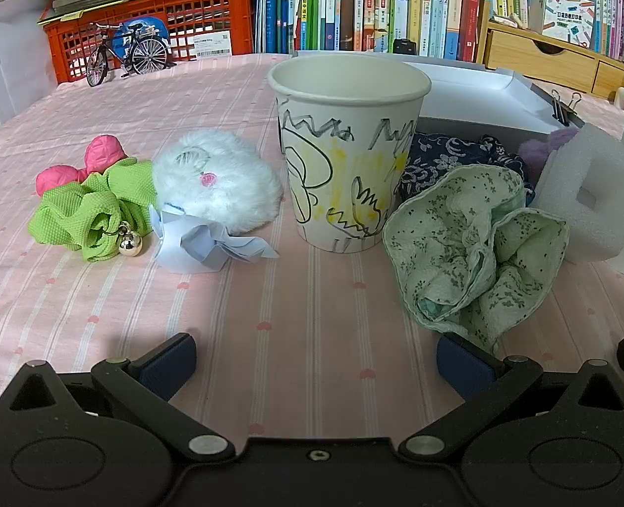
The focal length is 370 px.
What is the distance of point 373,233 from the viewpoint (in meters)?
0.191

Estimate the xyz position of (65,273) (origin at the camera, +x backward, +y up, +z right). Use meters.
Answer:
(-0.181, -0.012, -0.143)

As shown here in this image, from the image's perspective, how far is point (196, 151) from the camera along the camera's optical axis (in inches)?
7.82

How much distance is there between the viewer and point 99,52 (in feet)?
1.496

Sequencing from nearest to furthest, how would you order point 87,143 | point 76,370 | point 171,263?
point 76,370
point 171,263
point 87,143

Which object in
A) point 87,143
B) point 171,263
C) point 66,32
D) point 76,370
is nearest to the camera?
point 76,370

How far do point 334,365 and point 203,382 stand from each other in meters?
0.054

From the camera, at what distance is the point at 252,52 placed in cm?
50.2

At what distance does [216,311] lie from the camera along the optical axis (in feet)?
0.544

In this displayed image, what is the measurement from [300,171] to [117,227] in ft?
0.320

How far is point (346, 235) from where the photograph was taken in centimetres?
18.6

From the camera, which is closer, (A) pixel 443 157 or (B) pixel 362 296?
(B) pixel 362 296

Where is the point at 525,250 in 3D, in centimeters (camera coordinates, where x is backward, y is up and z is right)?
(-12.4, 0.1, 8.1)

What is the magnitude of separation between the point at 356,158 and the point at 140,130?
260 millimetres

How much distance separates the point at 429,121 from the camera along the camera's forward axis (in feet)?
0.808

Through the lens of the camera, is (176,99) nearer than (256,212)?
No

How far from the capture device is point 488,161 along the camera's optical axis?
21.3cm

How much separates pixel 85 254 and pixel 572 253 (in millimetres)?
264

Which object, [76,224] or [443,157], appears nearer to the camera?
[76,224]

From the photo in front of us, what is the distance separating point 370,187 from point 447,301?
0.203ft

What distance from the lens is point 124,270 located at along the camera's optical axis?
0.183 meters

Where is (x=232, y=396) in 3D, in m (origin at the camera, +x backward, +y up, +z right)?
(-0.135, -0.056, -0.031)

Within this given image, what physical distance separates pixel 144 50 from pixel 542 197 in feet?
1.828
